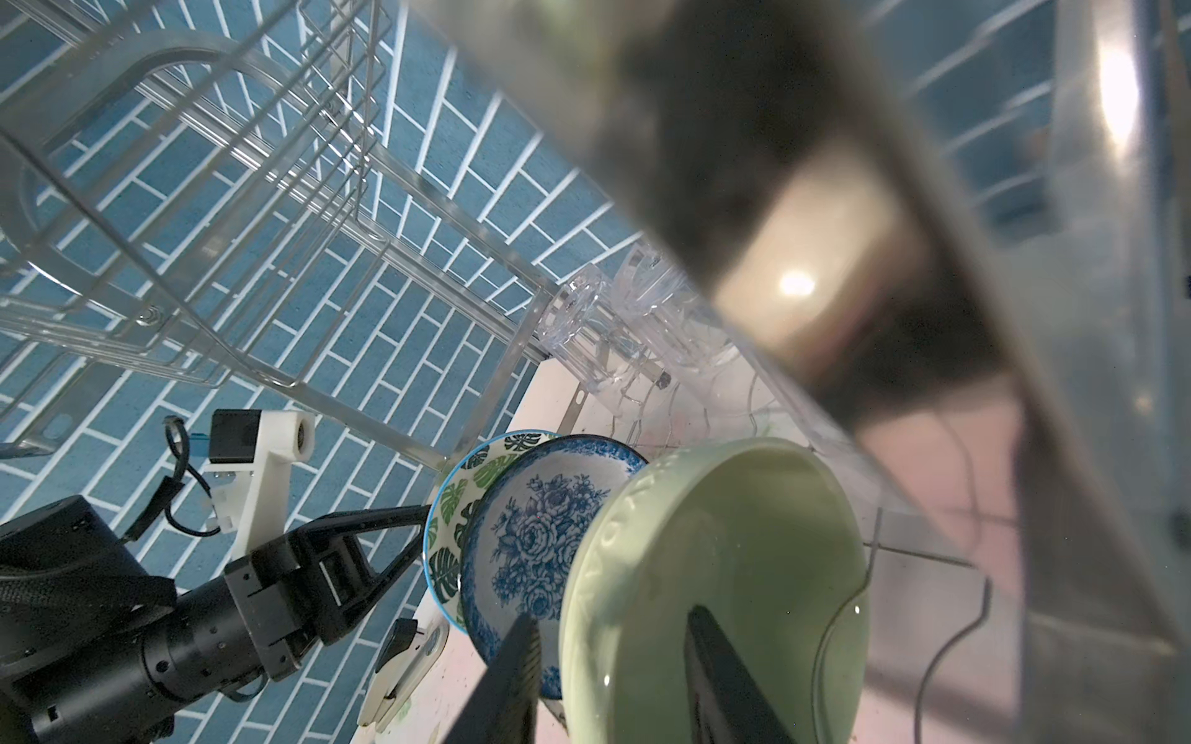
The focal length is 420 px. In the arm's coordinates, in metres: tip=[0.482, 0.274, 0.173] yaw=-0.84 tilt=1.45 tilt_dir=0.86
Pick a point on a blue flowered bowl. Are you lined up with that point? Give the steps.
Blue flowered bowl: pixel (535, 513)
Where the gripper would land if lowered vertically: (601, 629)
Offset right in the picture: about -0.100 m
Offset up in the picture: about 0.107 m
Picture right, in the arm's axes = (cos(yaw), sin(yaw)) = (cos(-0.84), sin(-0.84)) = (0.667, -0.745)
Picture up, in the arm's axes = (-sin(yaw), cos(yaw)) = (0.745, 0.667)
Move = offset right * picture right + offset up * picture up = -0.100 * (0.667, -0.745) + 0.107 * (0.745, 0.667) = (0.013, 0.146) m
Goal = tip + move = (0.482, 0.274) + (0.013, 0.146) = (0.495, 0.420) m
Distance to move = sqrt(0.013^2 + 0.146^2) = 0.147 m
Lined up (within 0.02 m)? 0.147 >= 0.02, so no
